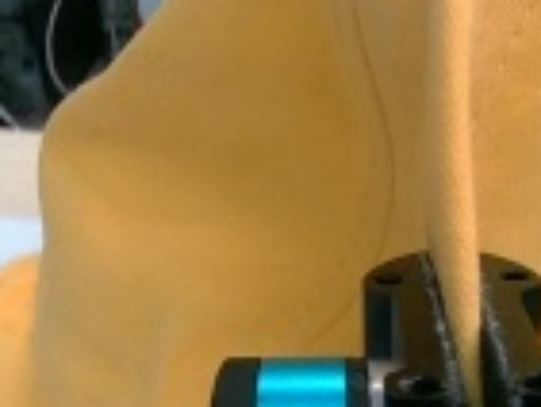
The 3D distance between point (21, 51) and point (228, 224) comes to 1350 millimetres.
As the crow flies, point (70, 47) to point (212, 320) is 1423 millimetres.
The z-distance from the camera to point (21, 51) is 1432 millimetres.
